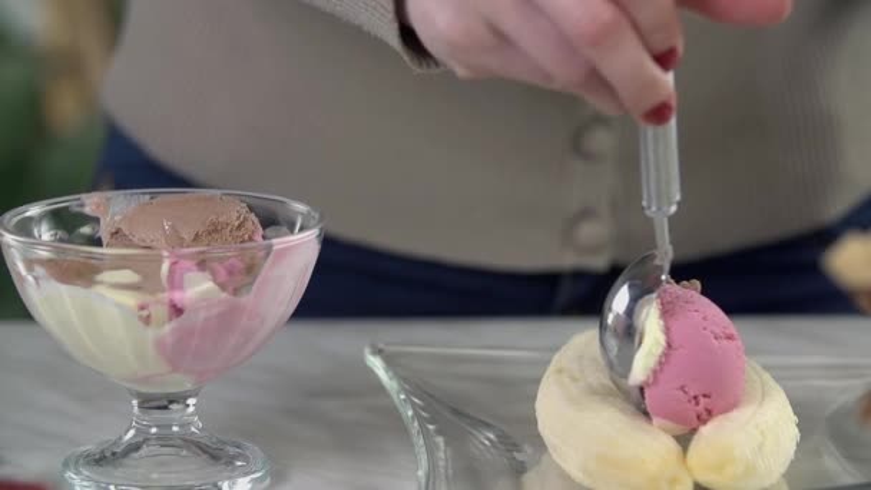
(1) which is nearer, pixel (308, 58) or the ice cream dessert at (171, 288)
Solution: The ice cream dessert at (171, 288)
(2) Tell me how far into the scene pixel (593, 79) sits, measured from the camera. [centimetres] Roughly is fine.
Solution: 72 cm
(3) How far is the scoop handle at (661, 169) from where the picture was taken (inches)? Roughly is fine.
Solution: 29 in
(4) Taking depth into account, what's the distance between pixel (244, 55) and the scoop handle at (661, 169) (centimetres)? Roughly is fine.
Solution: 29 cm
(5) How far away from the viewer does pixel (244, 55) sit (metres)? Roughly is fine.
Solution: 0.95 m
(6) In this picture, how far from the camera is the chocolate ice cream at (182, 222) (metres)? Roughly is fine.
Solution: 0.70 m
